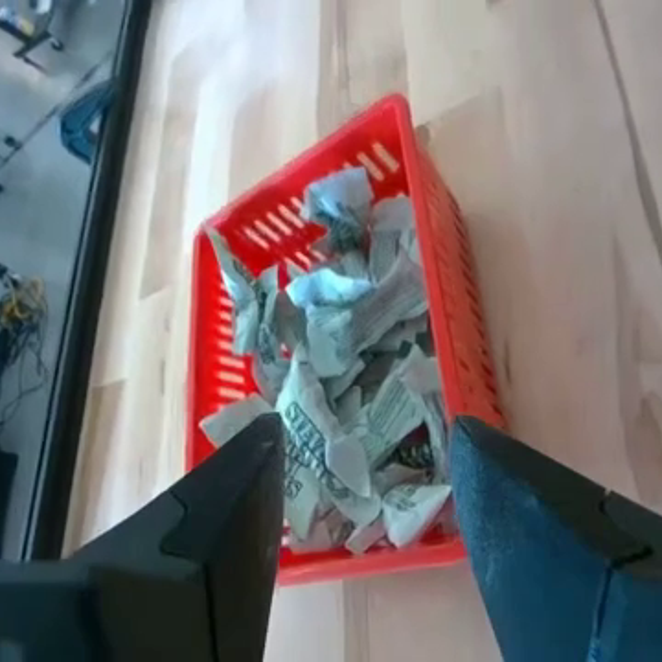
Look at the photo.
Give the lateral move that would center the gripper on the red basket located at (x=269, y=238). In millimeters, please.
30 mm left.
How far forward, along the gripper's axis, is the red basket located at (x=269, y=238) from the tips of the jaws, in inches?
About 6.4 in.
